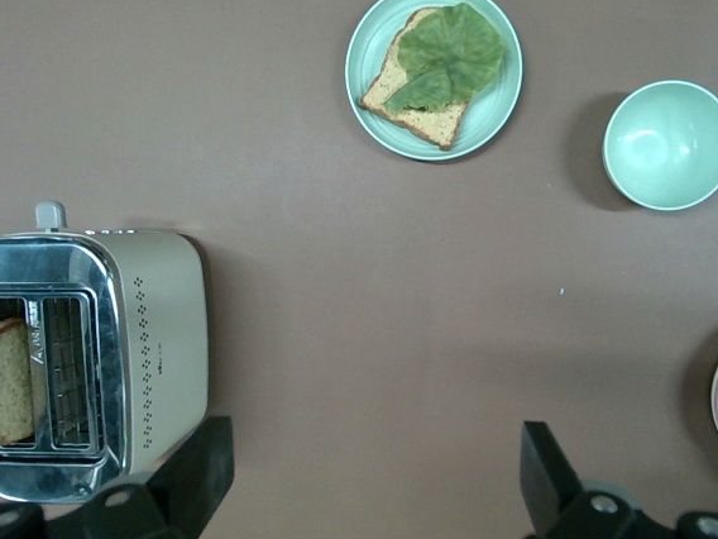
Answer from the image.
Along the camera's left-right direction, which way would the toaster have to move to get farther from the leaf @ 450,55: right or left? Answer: Left.
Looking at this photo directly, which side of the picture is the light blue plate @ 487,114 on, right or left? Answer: Right.
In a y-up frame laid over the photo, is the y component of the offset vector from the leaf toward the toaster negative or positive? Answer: Negative.
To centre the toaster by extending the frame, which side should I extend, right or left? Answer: Left.
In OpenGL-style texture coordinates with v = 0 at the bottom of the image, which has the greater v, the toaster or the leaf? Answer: The leaf.
